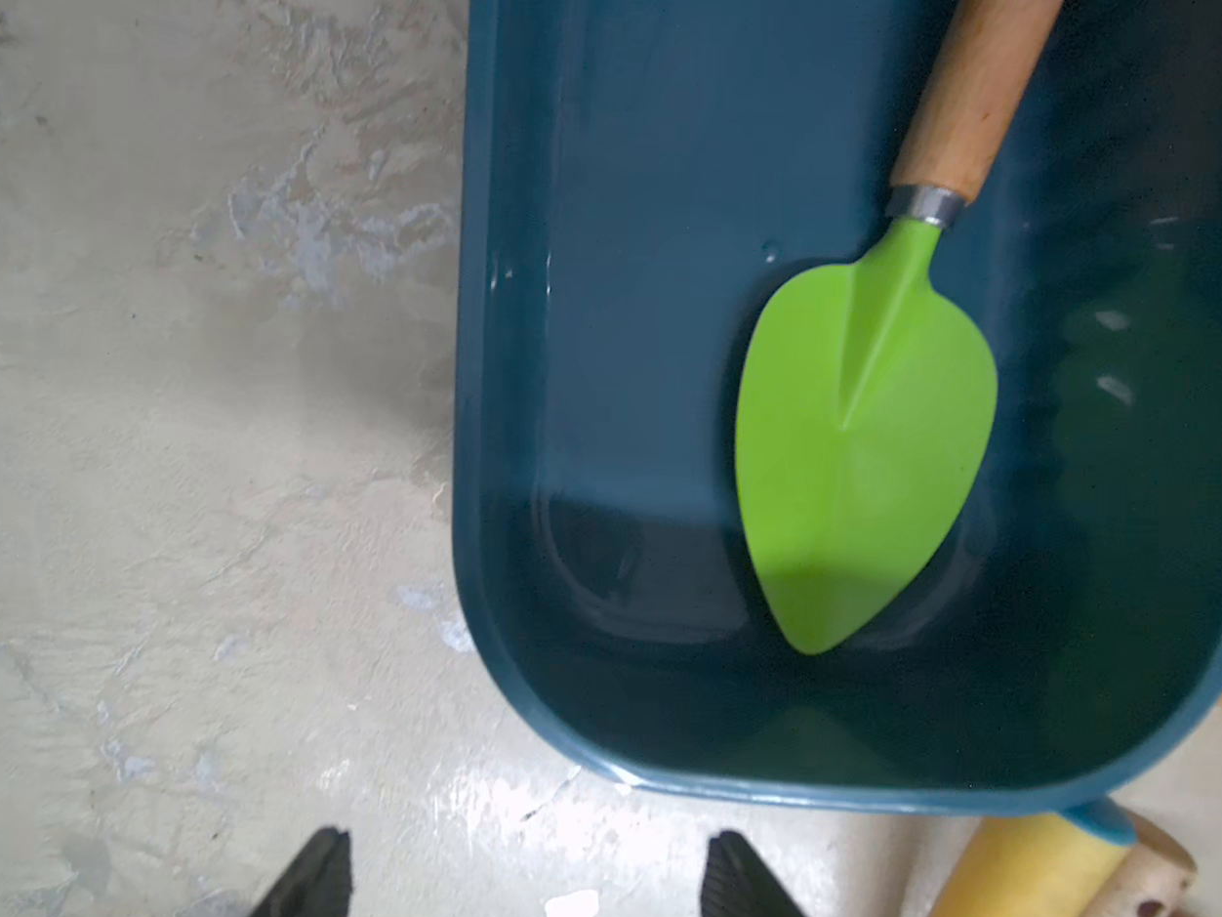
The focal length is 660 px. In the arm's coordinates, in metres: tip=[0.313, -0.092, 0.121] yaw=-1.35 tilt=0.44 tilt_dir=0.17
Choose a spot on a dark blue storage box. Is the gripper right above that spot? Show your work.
Dark blue storage box: at (542, 328)
Where the gripper would land: (538, 757)
Offset right in the image ≈ 0.002 m
Offset up in the image ≈ 0.091 m
Image right, in the arm's axes = (cos(yaw), sin(yaw)) = (cos(-1.35), sin(-1.35)) = (0.219, -0.976)
Image up, in the arm's axes = (-sin(yaw), cos(yaw)) = (0.976, 0.219)
Move = offset right * image right + offset up * image up = 0.002 * (0.219, -0.976) + 0.091 * (0.976, 0.219) = (0.089, 0.018) m
Goal = tip + move = (0.313, -0.092) + (0.089, 0.018) = (0.402, -0.074) m
Length of the move = sqrt(0.089^2 + 0.018^2) = 0.091 m
Lined up (within 0.02 m)? 0.091 >= 0.02, so no
